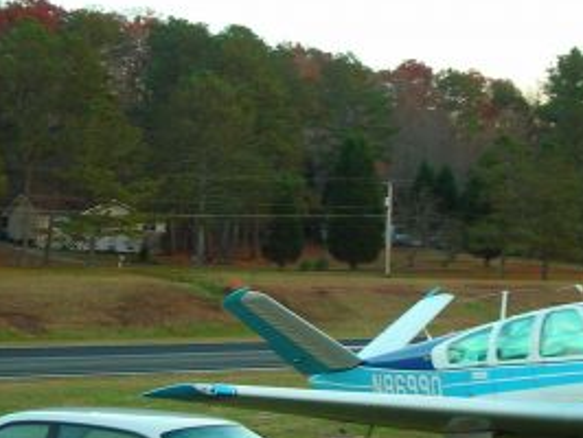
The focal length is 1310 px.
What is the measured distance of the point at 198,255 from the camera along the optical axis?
7941 cm

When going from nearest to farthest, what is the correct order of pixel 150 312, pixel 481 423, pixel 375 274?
1. pixel 481 423
2. pixel 150 312
3. pixel 375 274

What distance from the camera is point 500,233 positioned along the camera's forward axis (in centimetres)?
7327

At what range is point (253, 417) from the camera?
21379 millimetres

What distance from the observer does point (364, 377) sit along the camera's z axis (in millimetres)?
15925

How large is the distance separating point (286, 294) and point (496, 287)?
12654 millimetres

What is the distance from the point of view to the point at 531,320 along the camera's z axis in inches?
576

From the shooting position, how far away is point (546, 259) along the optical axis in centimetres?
7256

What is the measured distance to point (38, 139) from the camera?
7178cm

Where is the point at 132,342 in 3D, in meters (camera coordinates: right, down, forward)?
(-5.06, 3.96, 42.24)

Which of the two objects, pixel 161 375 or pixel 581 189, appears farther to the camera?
pixel 581 189

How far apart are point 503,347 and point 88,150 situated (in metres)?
54.8

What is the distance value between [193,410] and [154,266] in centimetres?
5445

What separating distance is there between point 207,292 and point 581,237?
101 ft

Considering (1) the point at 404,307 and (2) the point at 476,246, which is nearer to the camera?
(1) the point at 404,307

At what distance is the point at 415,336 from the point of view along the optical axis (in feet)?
55.6

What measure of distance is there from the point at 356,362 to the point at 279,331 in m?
1.04

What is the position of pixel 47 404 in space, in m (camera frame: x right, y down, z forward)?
(-4.00, 3.04, 21.77)

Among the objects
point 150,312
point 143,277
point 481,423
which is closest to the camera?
point 481,423

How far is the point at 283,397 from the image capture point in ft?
43.6

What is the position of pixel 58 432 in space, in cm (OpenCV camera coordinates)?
(-155, 142, 883)

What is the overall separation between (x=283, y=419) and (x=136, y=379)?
7.14 meters

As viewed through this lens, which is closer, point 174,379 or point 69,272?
point 174,379
